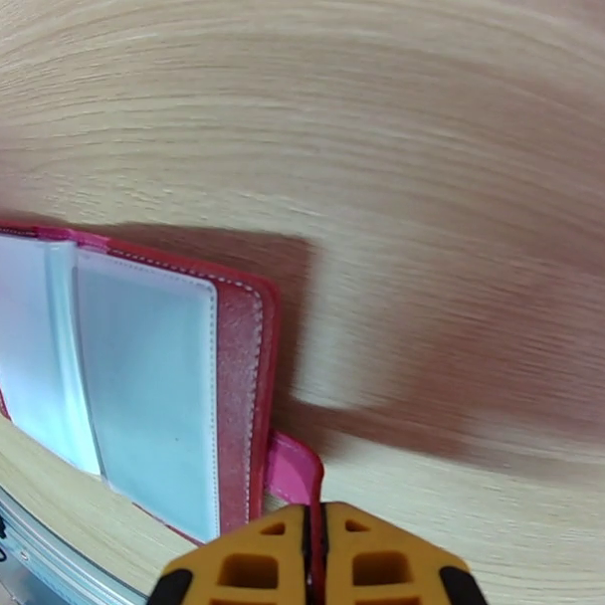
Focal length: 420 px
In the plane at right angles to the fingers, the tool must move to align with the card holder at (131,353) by 0.053 m to the left and 0.023 m up.
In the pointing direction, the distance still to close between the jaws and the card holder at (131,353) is 0.036 m.
